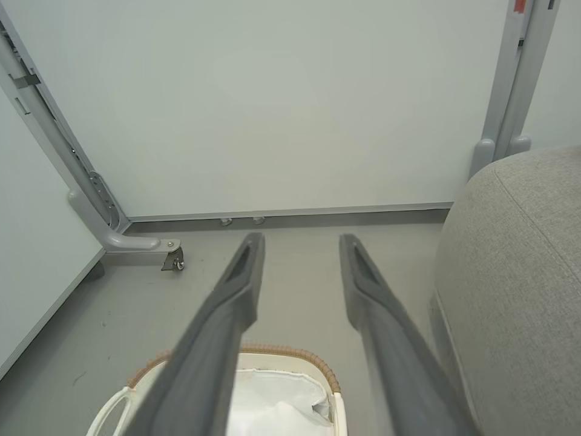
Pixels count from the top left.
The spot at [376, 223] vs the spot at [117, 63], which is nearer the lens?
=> The spot at [117, 63]
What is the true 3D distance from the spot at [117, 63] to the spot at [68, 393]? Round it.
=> 0.63 m
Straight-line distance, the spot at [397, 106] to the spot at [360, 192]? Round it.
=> 0.20 m
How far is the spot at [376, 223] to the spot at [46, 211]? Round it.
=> 0.73 m
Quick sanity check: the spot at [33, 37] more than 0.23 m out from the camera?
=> Yes
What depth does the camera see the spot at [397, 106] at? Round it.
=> 0.56 m
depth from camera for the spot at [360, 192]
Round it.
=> 0.69 m
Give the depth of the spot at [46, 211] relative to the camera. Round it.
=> 0.58 m
